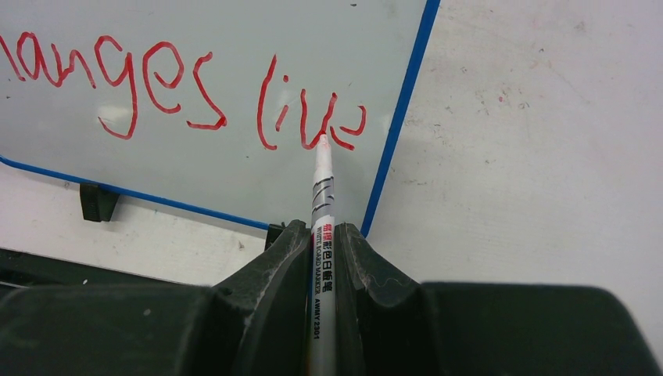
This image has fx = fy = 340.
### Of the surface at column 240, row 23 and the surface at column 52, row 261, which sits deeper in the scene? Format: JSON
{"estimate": "surface at column 52, row 261"}

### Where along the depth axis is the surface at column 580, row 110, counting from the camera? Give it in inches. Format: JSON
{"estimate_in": 12.8}

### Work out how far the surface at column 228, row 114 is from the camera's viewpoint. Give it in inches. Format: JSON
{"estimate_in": 8.2}

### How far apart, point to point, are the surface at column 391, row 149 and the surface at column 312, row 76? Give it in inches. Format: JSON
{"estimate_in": 2.4}

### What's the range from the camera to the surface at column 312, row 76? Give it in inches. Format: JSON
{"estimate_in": 7.3}

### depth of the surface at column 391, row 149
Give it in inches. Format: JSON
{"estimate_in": 7.9}

